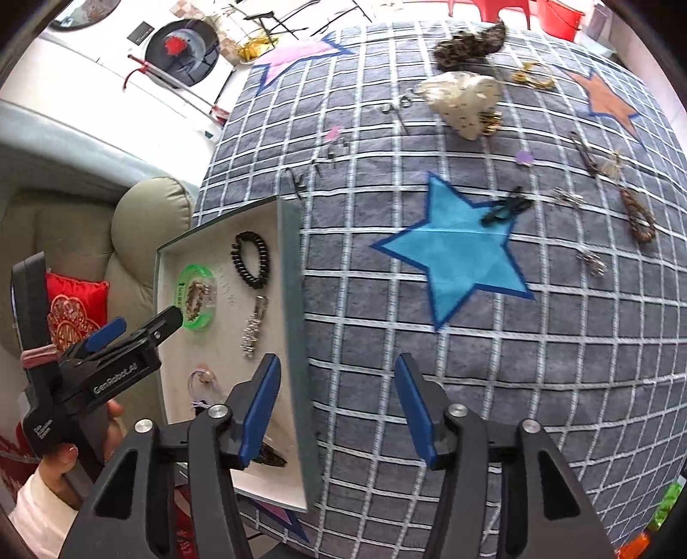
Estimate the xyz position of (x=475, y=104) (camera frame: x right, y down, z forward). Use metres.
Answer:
(0.117, -0.159, 0.157)

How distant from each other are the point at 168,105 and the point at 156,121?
13.7 centimetres

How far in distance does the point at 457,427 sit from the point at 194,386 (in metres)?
0.309

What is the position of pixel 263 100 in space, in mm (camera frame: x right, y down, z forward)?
(-107, -284, 303)

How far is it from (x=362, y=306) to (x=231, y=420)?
6.18 inches

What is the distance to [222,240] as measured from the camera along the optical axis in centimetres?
27.5

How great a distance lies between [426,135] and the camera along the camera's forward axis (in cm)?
21.1

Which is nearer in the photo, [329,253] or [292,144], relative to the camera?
[329,253]

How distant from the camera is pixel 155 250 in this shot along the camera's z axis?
462 millimetres

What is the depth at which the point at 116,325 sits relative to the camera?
205 millimetres

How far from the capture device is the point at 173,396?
11.08 inches

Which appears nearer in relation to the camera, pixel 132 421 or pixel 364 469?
pixel 364 469

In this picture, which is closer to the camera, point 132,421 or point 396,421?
point 396,421

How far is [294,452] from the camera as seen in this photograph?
22.2cm

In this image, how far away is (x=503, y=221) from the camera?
18.1cm

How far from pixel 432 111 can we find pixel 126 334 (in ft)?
2.495

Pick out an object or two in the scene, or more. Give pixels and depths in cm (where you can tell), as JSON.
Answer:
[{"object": "cream scrunchie", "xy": [464, 102], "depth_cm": 15.9}, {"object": "black clip", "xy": [505, 209], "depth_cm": 18.0}, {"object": "dark speckled scrunchie", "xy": [469, 44]}]

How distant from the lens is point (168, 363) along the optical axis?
0.940 ft
